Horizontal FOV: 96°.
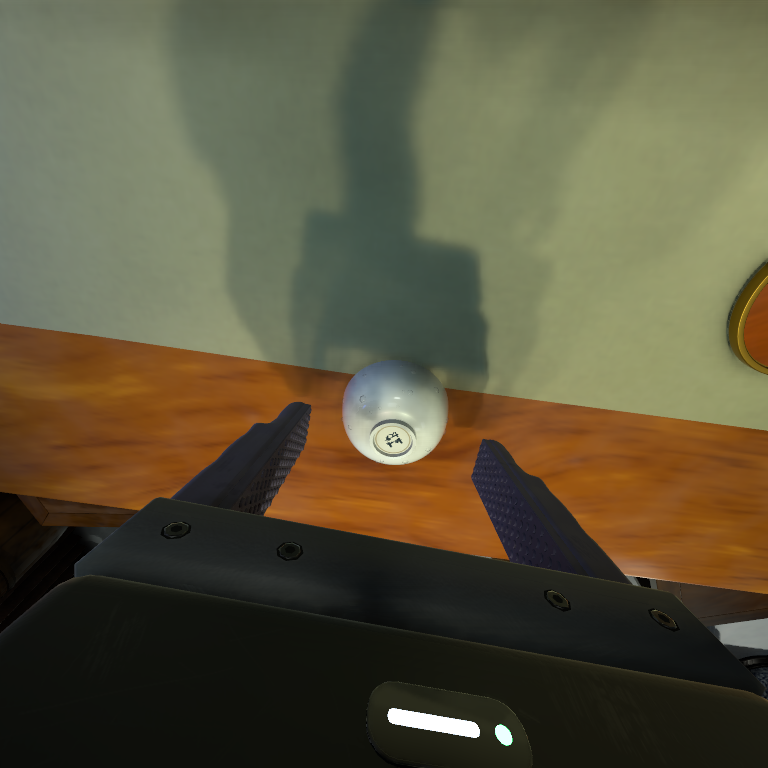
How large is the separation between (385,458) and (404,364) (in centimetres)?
5.5

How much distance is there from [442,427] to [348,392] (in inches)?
2.24

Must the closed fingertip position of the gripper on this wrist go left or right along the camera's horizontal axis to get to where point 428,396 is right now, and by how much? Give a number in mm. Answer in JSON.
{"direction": "right", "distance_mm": 19}

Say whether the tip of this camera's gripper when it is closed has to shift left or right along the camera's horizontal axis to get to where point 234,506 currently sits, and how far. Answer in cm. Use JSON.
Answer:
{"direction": "left", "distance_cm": 4.4}

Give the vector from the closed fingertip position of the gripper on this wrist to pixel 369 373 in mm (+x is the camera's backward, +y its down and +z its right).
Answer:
(-10, -37, -13)

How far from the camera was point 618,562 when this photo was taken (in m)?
0.27

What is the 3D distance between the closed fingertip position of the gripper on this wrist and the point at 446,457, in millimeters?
64

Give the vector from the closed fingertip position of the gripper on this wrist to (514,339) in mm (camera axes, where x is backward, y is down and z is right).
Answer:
(-4, -55, 66)

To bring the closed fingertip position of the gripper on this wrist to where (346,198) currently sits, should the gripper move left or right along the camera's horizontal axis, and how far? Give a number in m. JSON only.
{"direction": "left", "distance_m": 0.022}

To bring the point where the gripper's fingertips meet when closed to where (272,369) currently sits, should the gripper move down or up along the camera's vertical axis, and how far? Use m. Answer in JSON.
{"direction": "up", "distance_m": 0.040}

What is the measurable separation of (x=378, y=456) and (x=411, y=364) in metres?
0.06

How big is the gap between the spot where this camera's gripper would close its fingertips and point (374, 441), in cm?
1.1

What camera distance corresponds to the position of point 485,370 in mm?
197

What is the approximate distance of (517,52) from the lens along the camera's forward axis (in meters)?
0.13

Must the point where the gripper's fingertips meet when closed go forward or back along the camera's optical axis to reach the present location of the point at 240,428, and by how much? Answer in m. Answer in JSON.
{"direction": "forward", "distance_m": 0.048}

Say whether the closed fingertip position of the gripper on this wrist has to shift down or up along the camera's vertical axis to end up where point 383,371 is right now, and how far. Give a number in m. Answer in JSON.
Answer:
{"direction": "up", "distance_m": 0.038}

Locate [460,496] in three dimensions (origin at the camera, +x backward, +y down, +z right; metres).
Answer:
(-0.248, 0.081, 0.055)

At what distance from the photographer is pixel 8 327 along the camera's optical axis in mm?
205

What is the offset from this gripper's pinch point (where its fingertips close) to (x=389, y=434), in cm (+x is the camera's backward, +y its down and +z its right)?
(-0.2, -0.4, -0.2)

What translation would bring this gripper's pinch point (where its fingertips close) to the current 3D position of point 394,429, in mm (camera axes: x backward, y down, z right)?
(0, -7, 1)
